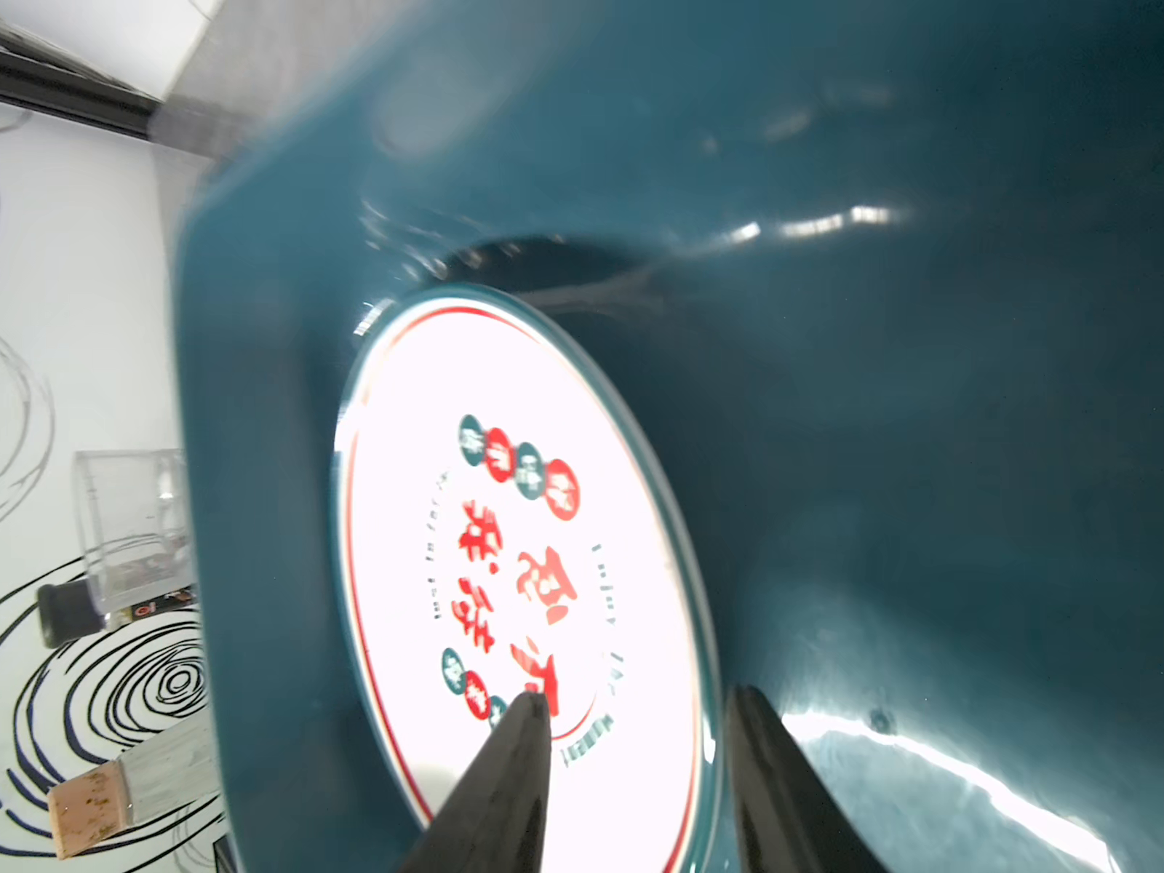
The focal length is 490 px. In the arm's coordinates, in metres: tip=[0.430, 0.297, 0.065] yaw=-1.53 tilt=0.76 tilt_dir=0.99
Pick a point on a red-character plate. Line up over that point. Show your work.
Red-character plate: at (517, 561)
Going straight down, the gripper lands at: (686, 665)
Error right in the picture ~ -0.079 m
Error up in the picture ~ 0.004 m
Picture right, in the arm's axes = (cos(yaw), sin(yaw)) = (cos(-1.53), sin(-1.53)) = (0.041, -0.999)
Picture up, in the arm's axes = (-sin(yaw), cos(yaw)) = (0.999, 0.041)
Move = error right * picture right + error up * picture up = -0.079 * (0.041, -0.999) + 0.004 * (0.999, 0.041) = (0.001, 0.079) m
New position = tip + move = (0.430, 0.297) + (0.001, 0.079) = (0.431, 0.376) m
Distance to move = sqrt(0.001**2 + 0.079**2) = 0.079 m
Lined up already (within 0.02 m)? 0.079 >= 0.02, so no
